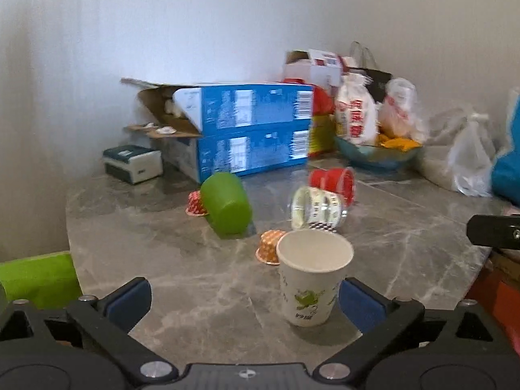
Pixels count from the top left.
The true width of the green cup near (225,200) is 6.1 cm.
Along its longest axis, the green cup near (225,200) measures 10.1 cm.
Of the green cup near (225,200) and the white paper cup near (315,259), the one in front from the camera's view is the white paper cup.
